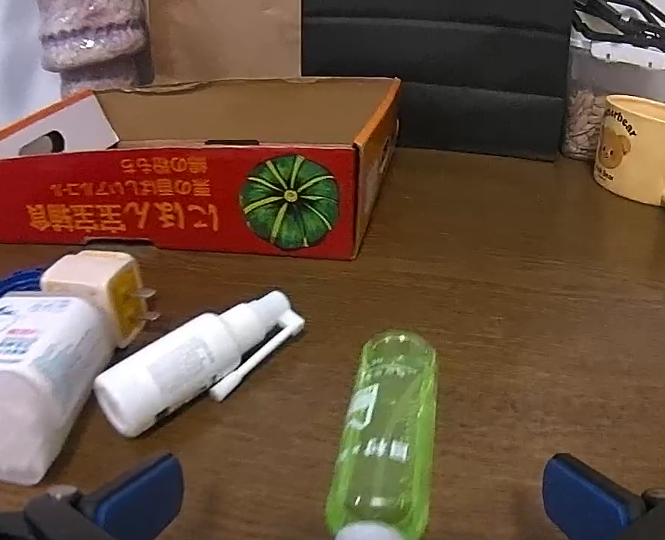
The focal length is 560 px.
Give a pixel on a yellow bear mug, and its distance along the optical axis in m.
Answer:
(648, 153), 0.397 m

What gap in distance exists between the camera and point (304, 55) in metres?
0.52

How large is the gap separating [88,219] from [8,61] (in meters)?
0.58

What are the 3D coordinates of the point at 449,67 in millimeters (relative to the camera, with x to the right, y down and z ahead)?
(106, -191, 488)

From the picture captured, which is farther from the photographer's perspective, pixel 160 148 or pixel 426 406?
pixel 160 148

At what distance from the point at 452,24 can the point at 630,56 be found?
167 millimetres

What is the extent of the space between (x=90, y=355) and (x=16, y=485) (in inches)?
2.53

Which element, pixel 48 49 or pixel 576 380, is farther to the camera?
pixel 48 49

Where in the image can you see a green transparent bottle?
(386, 430)

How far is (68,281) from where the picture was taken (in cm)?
24.5

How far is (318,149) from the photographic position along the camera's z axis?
296mm

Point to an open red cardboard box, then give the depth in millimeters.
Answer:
[154, 213], 337 millimeters

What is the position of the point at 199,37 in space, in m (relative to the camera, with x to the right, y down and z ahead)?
(-0.151, -0.264, 0.578)

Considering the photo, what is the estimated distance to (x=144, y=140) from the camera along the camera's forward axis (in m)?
0.56

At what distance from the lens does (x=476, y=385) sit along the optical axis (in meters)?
0.23

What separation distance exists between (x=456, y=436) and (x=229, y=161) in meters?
0.20

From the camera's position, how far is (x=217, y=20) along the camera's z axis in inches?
22.10

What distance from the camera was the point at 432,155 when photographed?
1.650 feet

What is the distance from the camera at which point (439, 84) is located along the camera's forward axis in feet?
1.63
